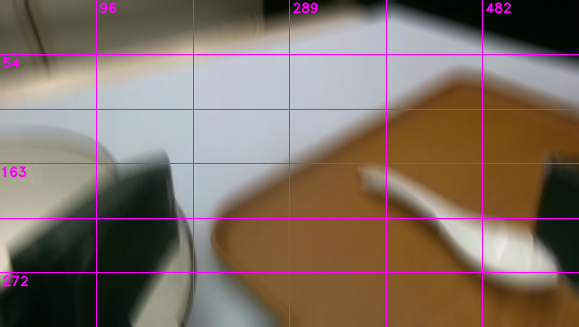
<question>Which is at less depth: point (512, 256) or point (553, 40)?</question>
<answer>Point (512, 256).</answer>
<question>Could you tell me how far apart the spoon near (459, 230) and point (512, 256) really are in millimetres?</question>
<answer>About 31 millimeters.</answer>
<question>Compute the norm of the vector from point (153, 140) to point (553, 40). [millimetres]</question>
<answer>About 980 millimeters.</answer>
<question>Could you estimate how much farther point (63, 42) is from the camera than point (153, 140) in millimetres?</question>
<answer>About 985 millimeters.</answer>
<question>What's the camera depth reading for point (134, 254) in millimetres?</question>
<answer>About 75 millimeters.</answer>
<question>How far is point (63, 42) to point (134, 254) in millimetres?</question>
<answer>About 1483 millimeters.</answer>
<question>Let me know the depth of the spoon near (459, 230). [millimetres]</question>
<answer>About 224 millimeters.</answer>
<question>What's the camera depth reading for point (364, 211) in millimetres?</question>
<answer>About 253 millimeters.</answer>
